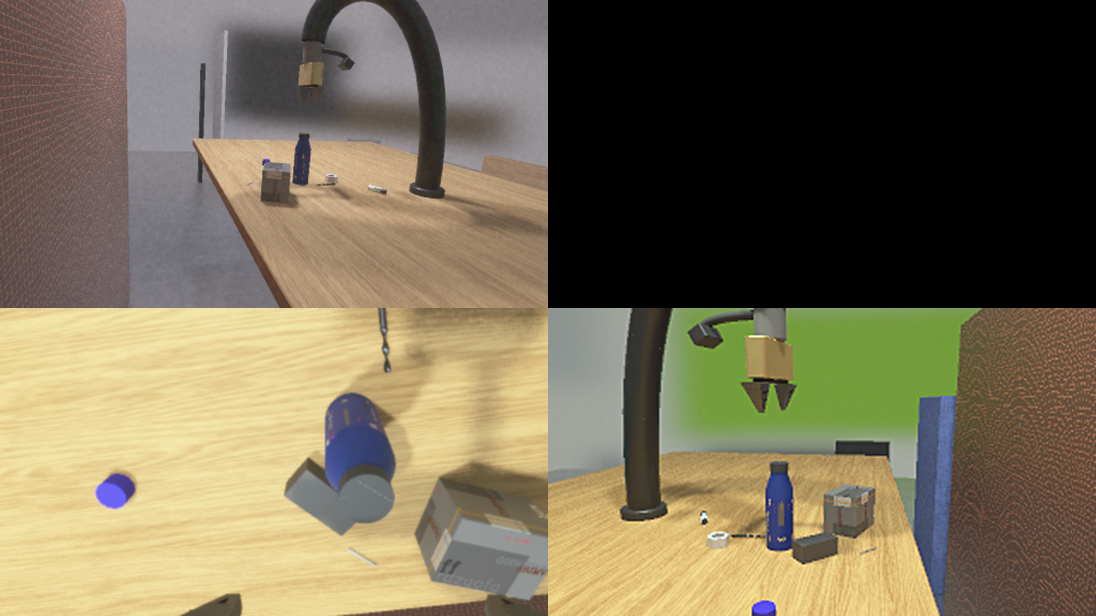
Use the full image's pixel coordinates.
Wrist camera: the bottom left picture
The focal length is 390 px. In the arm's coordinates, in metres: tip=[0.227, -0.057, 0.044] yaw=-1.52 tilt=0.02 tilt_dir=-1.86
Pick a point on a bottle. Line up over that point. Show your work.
Bottle: pixel (358, 459)
Spot straight below the gripper: (350, 492)
Gap right in the picture: about 0.006 m
Gap up in the picture: about 0.010 m
Picture right, in the arm's axes = (cos(yaw), sin(yaw)) = (cos(-1.52), sin(-1.52)) = (0.051, -0.999)
Picture up, in the arm's axes = (-sin(yaw), cos(yaw)) = (0.999, 0.051)
Move = gap right * picture right + gap up * picture up = 0.006 * (0.051, -0.999) + 0.010 * (0.999, 0.051) = (0.010, -0.005) m
Goal = tip + move = (0.227, -0.057) + (0.010, -0.005) = (0.237, -0.062) m
Length of the move = sqrt(0.010^2 + (-0.005)^2) = 0.011 m
Lined up already (within 0.02 m)? 0.011 < 0.02, so yes
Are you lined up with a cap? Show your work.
Cap: pixel (115, 491)
Spot straight below the gripper: (350, 492)
Gap right in the picture: about -0.196 m
Gap up in the picture: about -0.061 m
Picture right, in the arm's axes = (cos(yaw), sin(yaw)) = (cos(-1.52), sin(-1.52)) = (0.051, -0.999)
Picture up, in the arm's axes = (-sin(yaw), cos(yaw)) = (0.999, 0.051)
Move = gap right * picture right + gap up * picture up = -0.196 * (0.051, -0.999) + (-0.061) * (0.999, 0.051) = (-0.071, 0.193) m
Goal = tip + move = (0.227, -0.057) + (-0.071, 0.193) = (0.156, 0.136) m
Length of the move = sqrt((-0.071)^2 + 0.193^2) = 0.206 m
Lined up (within 0.02 m)? 0.206 >= 0.02, so no
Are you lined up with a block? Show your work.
Block: pixel (317, 496)
Spot straight below the gripper: (350, 492)
Gap right in the picture: about -0.020 m
Gap up in the picture: about -0.063 m
Picture right, in the arm's axes = (cos(yaw), sin(yaw)) = (cos(-1.52), sin(-1.52)) = (0.051, -0.999)
Picture up, in the arm's axes = (-sin(yaw), cos(yaw)) = (0.999, 0.051)
Move = gap right * picture right + gap up * picture up = -0.020 * (0.051, -0.999) + (-0.063) * (0.999, 0.051) = (-0.064, 0.017) m
Goal = tip + move = (0.227, -0.057) + (-0.064, 0.017) = (0.163, -0.040) m
Length of the move = sqrt((-0.064)^2 + 0.017^2) = 0.066 m
Lined up (within 0.02 m)? 0.066 >= 0.02, so no
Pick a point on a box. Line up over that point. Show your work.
Box: pixel (486, 540)
Spot straight below the gripper: (350, 492)
Gap right in the picture: about 0.112 m
Gap up in the picture: about -0.079 m
Picture right, in the arm's axes = (cos(yaw), sin(yaw)) = (cos(-1.52), sin(-1.52)) = (0.051, -0.999)
Picture up, in the arm's axes = (-sin(yaw), cos(yaw)) = (0.999, 0.051)
Move = gap right * picture right + gap up * picture up = 0.112 * (0.051, -0.999) + (-0.079) * (0.999, 0.051) = (-0.073, -0.116) m
Goal = tip + move = (0.227, -0.057) + (-0.073, -0.116) = (0.154, -0.173) m
Length of the move = sqrt((-0.073)^2 + (-0.116)^2) = 0.137 m
Lined up already (within 0.02 m)? 0.137 >= 0.02, so no
